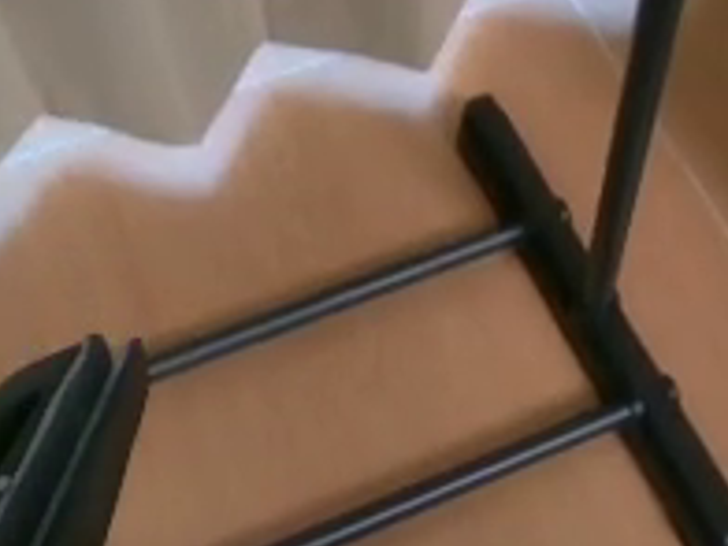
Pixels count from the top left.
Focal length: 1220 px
The actual distance between pixel (x=336, y=13) and pixel (x=592, y=425) is close to 38 centimetres.
In this image, the depth of pixel (x=150, y=143) is roughly 96 centimetres.
Taking depth into account, pixel (x=291, y=347) and pixel (x=150, y=143) are 20 centimetres apart.
From where the picture was taken, pixel (x=258, y=473) is about 84 centimetres away.
From the lens, pixel (x=321, y=87) is about 104 centimetres away.
